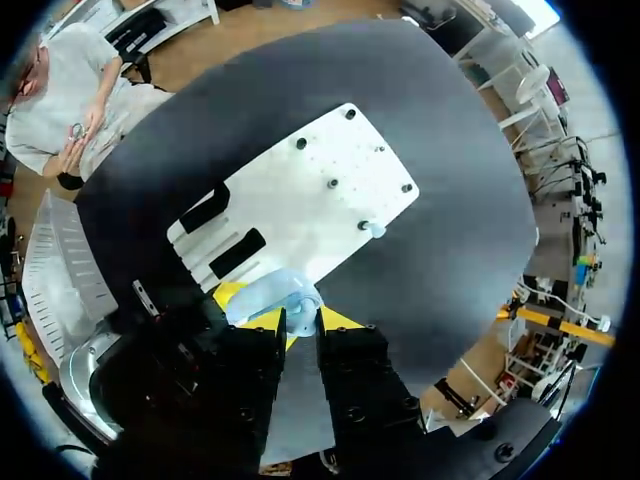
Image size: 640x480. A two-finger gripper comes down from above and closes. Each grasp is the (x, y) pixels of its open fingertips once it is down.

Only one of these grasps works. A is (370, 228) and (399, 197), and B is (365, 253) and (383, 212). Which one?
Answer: B

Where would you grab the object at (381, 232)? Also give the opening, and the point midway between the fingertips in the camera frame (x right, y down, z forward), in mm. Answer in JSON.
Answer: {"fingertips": [[362, 243], [374, 215]], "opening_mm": 36, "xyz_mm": [70, -4, 241]}

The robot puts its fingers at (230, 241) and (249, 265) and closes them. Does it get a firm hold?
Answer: Yes

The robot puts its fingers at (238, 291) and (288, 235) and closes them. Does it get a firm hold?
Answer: No

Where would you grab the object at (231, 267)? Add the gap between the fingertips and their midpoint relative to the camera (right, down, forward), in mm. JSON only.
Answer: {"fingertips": [[228, 238], [251, 268]], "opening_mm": 42, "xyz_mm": [-75, 22, 223]}

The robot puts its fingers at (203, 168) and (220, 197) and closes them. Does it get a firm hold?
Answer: No

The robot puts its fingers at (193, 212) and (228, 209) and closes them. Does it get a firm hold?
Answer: No

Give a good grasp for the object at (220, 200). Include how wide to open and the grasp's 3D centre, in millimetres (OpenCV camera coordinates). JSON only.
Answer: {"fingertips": [[200, 196], [220, 225]], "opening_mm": 44, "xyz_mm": [-110, -25, 220]}

